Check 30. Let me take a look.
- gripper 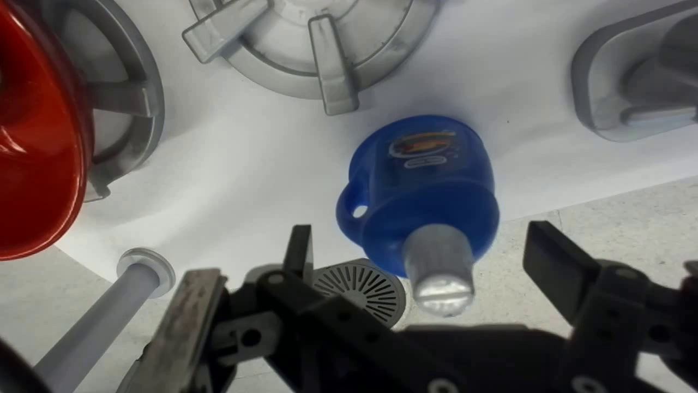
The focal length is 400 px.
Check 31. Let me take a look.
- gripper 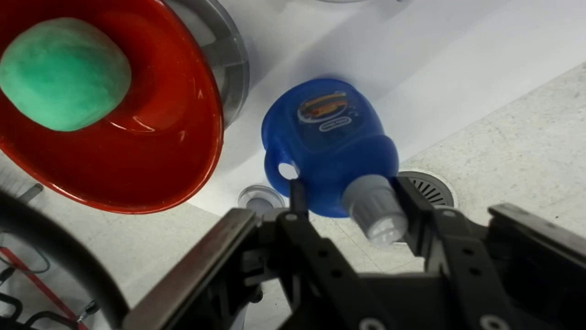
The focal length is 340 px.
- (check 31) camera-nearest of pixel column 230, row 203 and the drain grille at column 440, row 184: pixel column 230, row 203
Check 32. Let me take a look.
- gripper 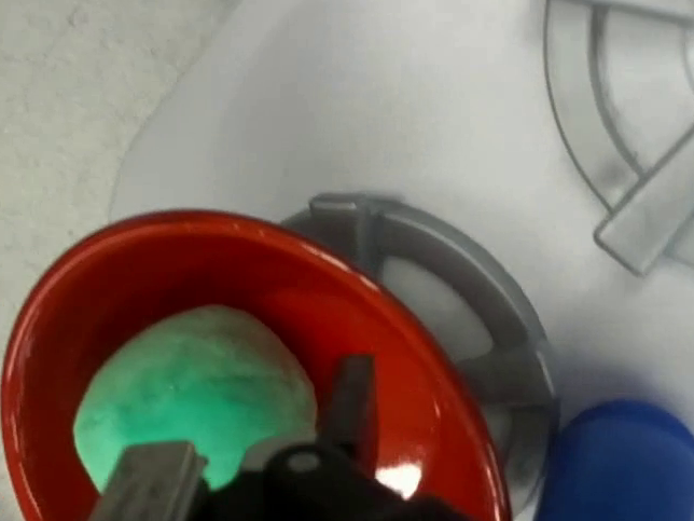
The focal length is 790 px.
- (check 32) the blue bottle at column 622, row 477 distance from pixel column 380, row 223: 10.5 centimetres
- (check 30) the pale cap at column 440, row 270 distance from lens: 12.2 centimetres
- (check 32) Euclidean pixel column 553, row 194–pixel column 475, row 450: 8.2 centimetres
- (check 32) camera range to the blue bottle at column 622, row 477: 20.3 centimetres
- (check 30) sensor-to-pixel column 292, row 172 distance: 24.9 centimetres
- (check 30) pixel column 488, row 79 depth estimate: 20.9 centimetres
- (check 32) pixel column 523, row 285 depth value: 24.3 centimetres
